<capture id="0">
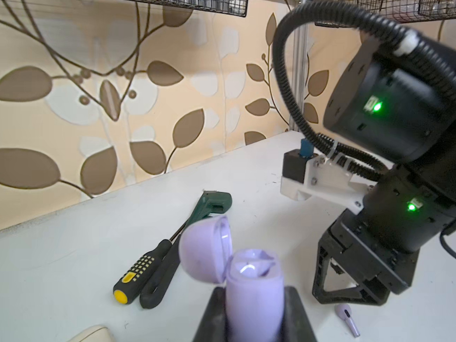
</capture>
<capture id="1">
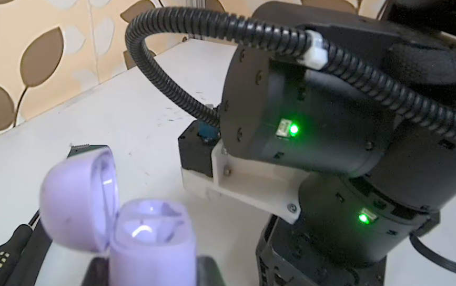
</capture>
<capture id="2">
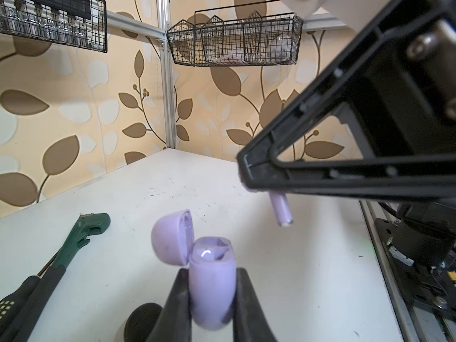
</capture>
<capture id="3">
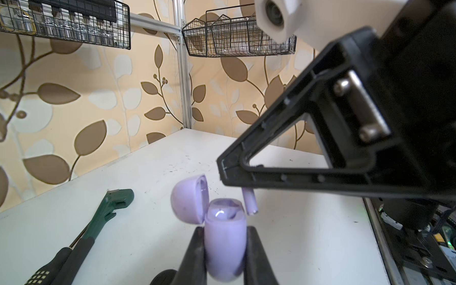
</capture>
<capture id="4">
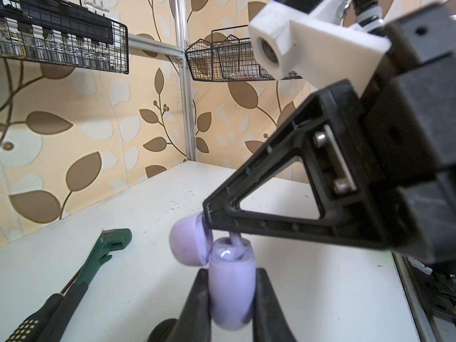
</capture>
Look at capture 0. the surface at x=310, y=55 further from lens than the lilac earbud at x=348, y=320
Yes.

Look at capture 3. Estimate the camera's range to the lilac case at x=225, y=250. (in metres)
0.073 m.

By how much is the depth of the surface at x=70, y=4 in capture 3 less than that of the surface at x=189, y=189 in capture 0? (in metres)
0.215 m.

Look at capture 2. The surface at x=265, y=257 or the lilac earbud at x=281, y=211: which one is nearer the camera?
The lilac earbud at x=281, y=211.

